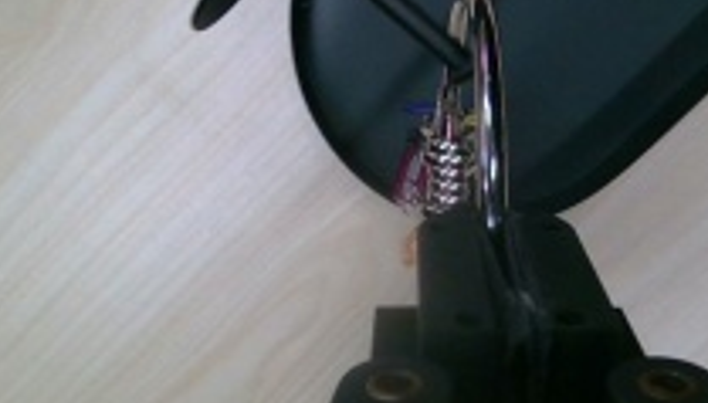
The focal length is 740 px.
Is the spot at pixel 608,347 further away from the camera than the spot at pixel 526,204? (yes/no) no
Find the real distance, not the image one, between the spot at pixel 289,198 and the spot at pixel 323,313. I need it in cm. 5.4 cm
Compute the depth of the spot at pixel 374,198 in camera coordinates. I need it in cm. 31.8 cm
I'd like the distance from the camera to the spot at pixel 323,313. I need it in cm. 33.1 cm
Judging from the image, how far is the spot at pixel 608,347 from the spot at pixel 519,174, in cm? 24.1 cm
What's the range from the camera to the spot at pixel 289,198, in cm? 32.2 cm
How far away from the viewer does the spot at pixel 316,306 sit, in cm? 33.0 cm
